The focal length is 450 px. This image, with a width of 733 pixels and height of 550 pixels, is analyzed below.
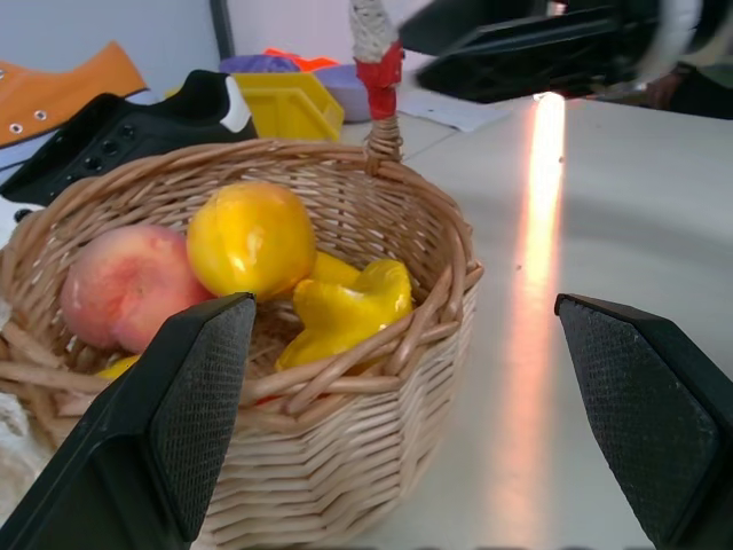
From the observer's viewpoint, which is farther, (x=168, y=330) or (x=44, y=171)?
(x=44, y=171)

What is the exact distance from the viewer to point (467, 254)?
18.1 centimetres

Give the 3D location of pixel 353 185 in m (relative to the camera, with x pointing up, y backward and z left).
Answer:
(0.054, -0.266, 0.007)

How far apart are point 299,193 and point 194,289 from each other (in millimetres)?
93

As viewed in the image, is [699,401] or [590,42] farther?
[590,42]

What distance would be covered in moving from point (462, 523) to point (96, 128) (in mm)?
333

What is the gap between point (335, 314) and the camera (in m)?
0.184

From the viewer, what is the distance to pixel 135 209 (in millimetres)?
238

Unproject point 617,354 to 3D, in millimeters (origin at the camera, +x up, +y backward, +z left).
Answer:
(-14, -81, -46)

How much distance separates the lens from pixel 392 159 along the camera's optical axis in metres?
0.245

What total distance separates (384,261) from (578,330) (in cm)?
11.5

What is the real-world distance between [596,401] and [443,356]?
0.270 feet

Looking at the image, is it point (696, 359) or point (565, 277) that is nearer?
point (696, 359)

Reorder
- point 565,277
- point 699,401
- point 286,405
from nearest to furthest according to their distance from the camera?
point 699,401 → point 286,405 → point 565,277

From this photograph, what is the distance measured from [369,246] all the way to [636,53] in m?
0.163

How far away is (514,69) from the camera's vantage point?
6.92 inches

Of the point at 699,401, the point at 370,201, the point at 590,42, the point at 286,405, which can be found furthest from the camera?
the point at 370,201

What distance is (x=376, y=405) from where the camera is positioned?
0.146 metres

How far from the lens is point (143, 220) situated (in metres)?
0.241

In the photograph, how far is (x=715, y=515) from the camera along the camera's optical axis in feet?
0.204

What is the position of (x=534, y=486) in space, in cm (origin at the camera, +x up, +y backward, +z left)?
(-9.6, -20.5, -7.7)

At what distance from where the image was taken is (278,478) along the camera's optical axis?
14.6 cm

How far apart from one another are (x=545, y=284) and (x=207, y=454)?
0.296m
